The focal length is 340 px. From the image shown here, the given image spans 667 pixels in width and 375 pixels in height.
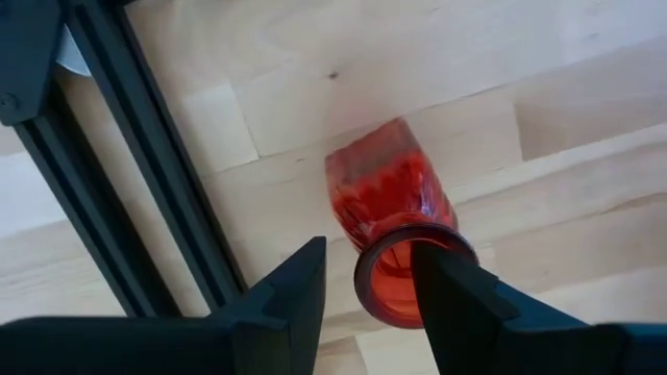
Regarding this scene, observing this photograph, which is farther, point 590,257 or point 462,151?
point 590,257

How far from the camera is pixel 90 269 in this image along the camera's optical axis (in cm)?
23.0

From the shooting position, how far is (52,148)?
18.2 centimetres

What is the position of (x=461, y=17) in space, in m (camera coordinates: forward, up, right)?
(0.173, 0.089, 0.064)

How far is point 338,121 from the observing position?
0.19 metres

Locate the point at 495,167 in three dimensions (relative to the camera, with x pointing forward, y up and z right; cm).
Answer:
(19.9, 1.4, 9.4)

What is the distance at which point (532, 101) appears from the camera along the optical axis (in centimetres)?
18.6

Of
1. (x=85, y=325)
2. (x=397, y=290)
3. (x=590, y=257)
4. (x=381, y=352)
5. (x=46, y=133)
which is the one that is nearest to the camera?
(x=85, y=325)

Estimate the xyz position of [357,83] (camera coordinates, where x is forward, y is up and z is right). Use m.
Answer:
(0.185, 0.059, 0.012)

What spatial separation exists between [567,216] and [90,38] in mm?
282

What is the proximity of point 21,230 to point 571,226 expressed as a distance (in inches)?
13.89

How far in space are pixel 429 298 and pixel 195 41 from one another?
0.570 feet

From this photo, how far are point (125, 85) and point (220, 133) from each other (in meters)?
0.05

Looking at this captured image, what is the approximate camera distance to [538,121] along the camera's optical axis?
189 millimetres

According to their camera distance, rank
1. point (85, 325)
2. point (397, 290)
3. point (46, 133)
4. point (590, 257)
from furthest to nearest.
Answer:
point (590, 257) > point (46, 133) > point (397, 290) > point (85, 325)

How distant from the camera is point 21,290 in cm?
23.4

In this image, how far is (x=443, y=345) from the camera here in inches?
3.21

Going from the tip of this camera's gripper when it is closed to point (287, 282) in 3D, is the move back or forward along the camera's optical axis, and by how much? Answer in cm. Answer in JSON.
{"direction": "back", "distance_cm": 3.7}

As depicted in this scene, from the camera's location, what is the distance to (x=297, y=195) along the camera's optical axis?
20.9cm

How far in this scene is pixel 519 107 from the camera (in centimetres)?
18.7

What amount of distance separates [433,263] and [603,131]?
0.17 metres

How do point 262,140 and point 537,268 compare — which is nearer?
point 262,140

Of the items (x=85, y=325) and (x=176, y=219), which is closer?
(x=85, y=325)

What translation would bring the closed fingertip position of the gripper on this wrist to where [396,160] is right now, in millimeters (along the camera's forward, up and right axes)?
(38, 32, 16)

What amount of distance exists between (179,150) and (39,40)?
0.08 metres

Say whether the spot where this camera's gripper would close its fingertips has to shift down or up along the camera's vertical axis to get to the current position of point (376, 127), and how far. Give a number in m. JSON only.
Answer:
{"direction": "up", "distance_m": 0.055}

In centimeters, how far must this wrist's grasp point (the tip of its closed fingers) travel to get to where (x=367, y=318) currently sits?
14.7
